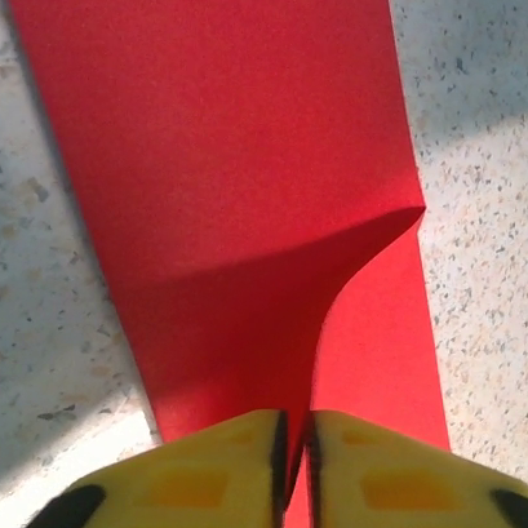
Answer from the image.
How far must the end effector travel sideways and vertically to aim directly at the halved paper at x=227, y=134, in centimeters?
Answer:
1.6 to the left / 4.4 up
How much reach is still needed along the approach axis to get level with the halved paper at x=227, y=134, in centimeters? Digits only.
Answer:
4.5
